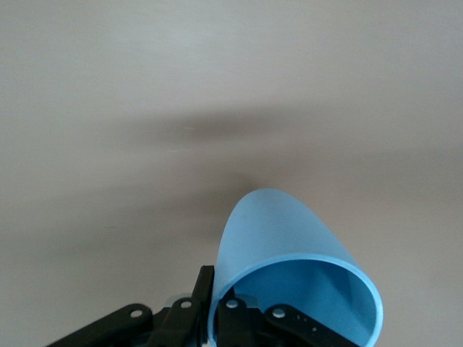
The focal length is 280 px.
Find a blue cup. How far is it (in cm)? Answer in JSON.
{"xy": [280, 256], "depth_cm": 11.3}
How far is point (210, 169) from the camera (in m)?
0.329
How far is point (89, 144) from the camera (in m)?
0.306
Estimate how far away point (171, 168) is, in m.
0.324
